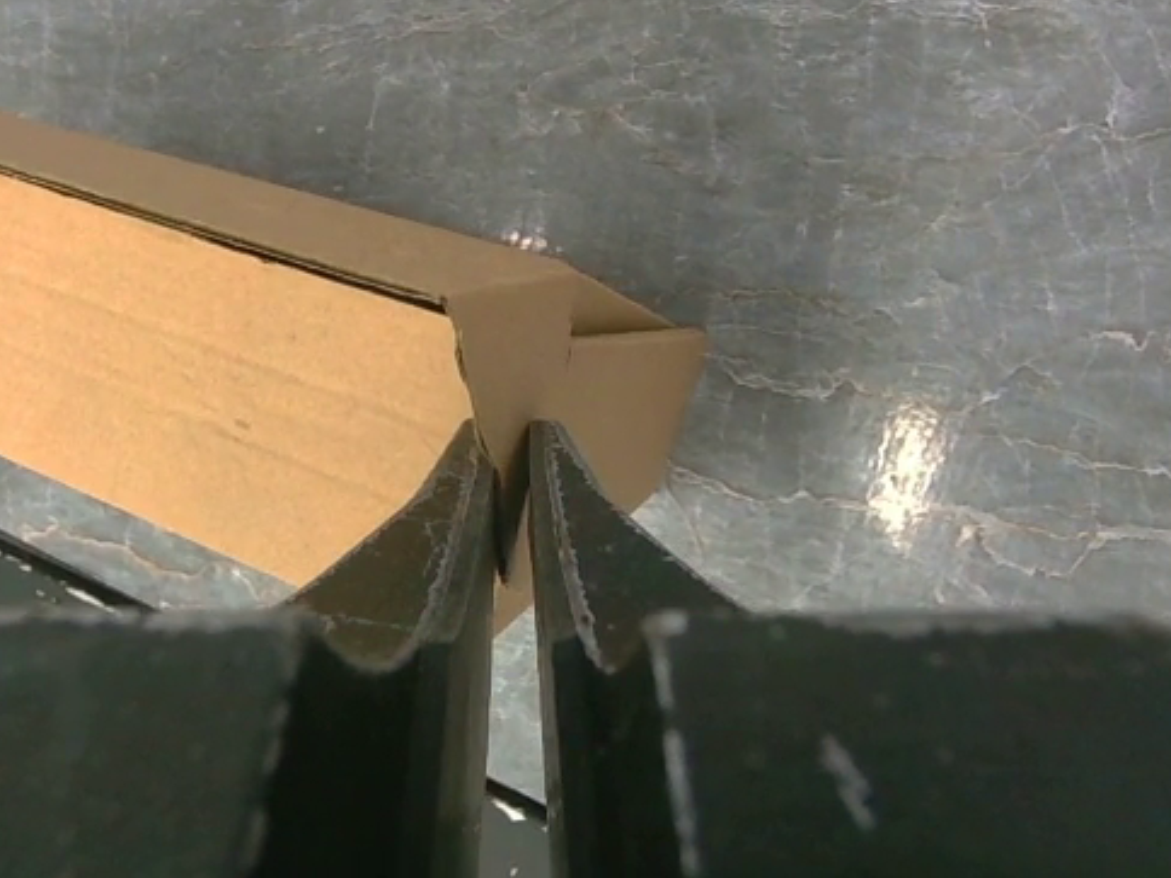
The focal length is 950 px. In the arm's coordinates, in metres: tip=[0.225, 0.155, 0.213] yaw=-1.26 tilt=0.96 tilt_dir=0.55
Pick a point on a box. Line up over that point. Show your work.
Box: pixel (95, 327)
Where the gripper would land: (691, 394)
Error right in the picture ~ -0.098 m
Error up in the picture ~ 0.020 m
Picture right, in the arm's axes = (cos(yaw), sin(yaw)) = (cos(-1.26), sin(-1.26)) = (0.306, -0.952)
Picture up, in the arm's axes = (-sin(yaw), cos(yaw)) = (0.952, 0.306)
Move = error right * picture right + error up * picture up = -0.098 * (0.306, -0.952) + 0.020 * (0.952, 0.306) = (-0.011, 0.099) m
Target = tip + move = (0.225, 0.155) + (-0.011, 0.099) = (0.214, 0.254) m
Distance to move = sqrt((-0.011)**2 + 0.099**2) = 0.100 m
Lined up already (within 0.02 m)? 0.100 >= 0.02, so no
